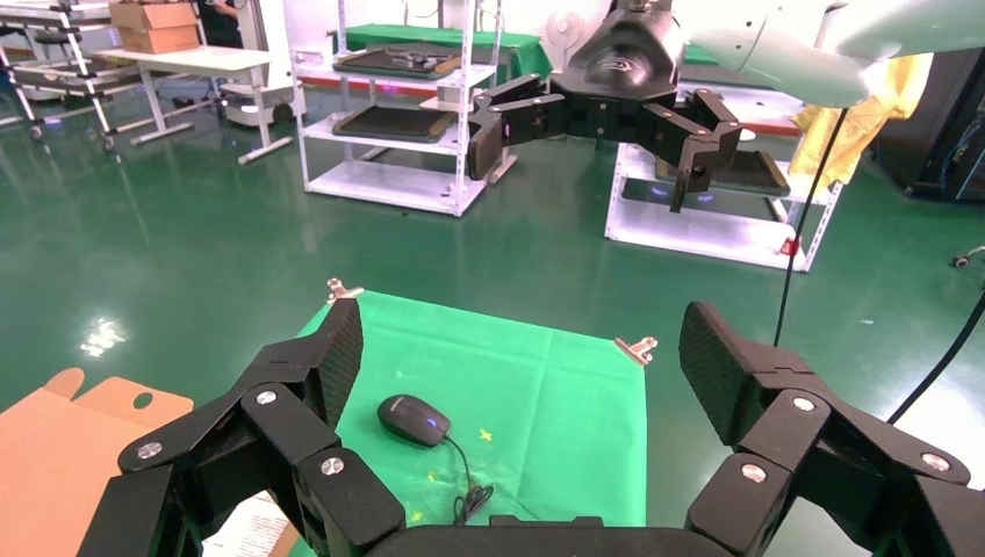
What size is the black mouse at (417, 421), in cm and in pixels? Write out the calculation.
True size ≈ 10.0 cm
Edge pixels: (380, 403), (444, 434)
Apparent size = √((444 - 380)² + (434 - 403)²) = 71 px
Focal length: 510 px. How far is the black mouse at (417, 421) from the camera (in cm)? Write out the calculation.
Distance from the camera = focal length · true size / apparent size = 510 · 10.0 / 71 = 71.8 cm
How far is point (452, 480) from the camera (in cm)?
64.7
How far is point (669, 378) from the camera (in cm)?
180.6
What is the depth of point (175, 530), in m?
0.084
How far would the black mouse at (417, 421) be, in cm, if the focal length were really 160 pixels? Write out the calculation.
Distance from the camera = focal length · true size / apparent size = 160 · 10.0 / 71 = 22.5 cm
